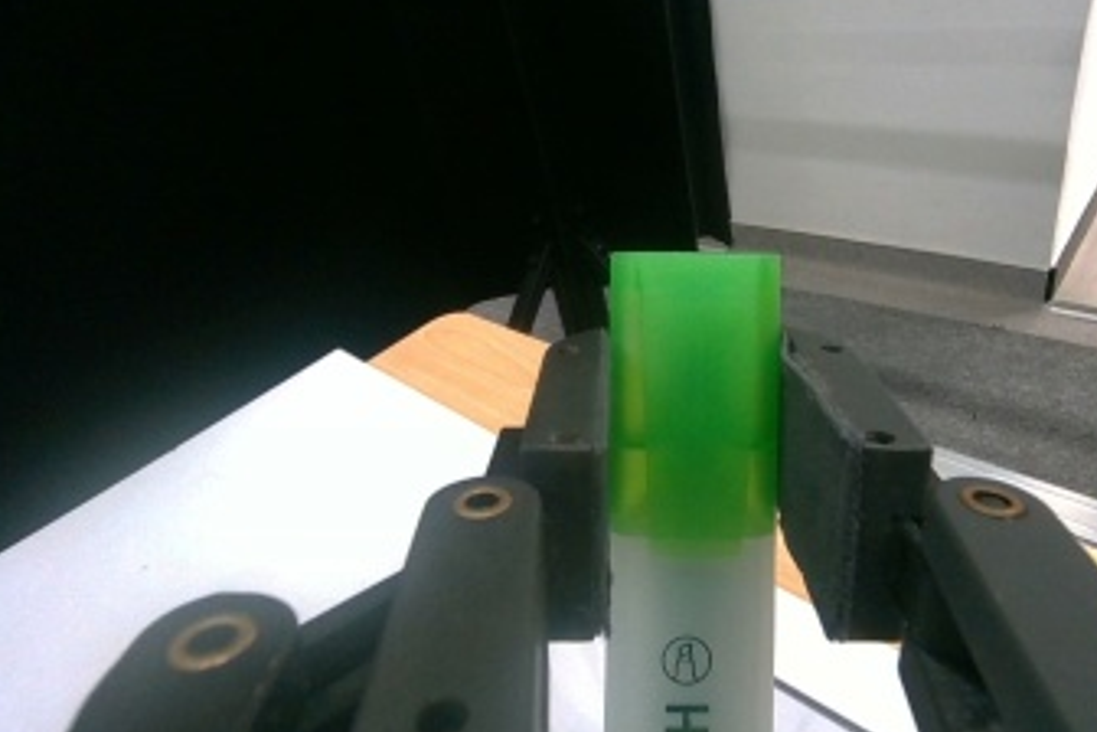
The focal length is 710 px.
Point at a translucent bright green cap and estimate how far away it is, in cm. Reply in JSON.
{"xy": [693, 302], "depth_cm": 9.0}
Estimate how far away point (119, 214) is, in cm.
82.5
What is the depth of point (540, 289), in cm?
146.5
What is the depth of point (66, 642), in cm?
33.2
